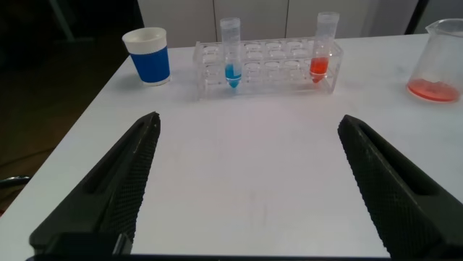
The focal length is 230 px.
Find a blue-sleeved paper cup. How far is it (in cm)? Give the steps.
Position in the image: (153, 60)
Edges: (143, 28), (148, 84)
Size in pixels = √((148 − 143)² + (84 − 28)²) = 56 px
Real size ≈ 10.5 cm
Depth = focal length × real size ÷ size in pixels = 230 × 10.5 ÷ 56 = 43.1 cm
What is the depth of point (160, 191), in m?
0.28
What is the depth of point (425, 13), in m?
1.43
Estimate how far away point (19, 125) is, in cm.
168.0
